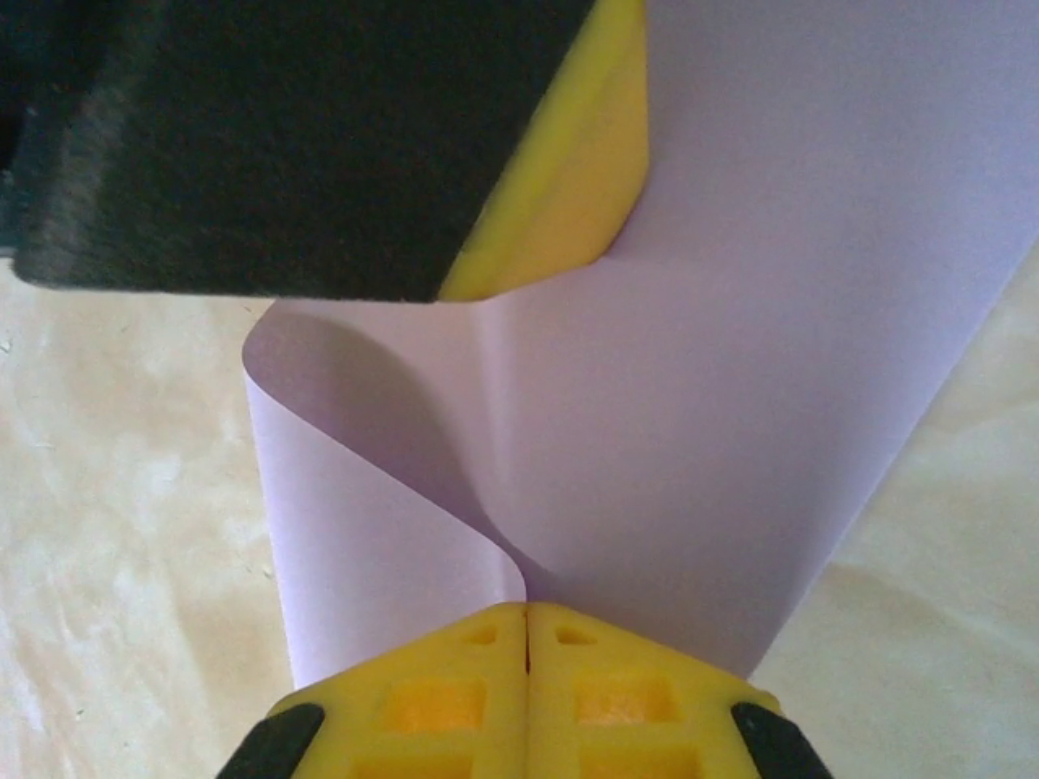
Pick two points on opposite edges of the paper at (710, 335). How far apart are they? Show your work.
Actual size ≈ 11.9 cm
Edge pixels: (245, 348), (972, 329)
Apparent size = √((972 − 245)² + (348 − 329)²) = 727 px
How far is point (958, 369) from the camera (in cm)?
7.7
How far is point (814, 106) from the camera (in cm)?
8.5
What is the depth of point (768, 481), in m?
0.084
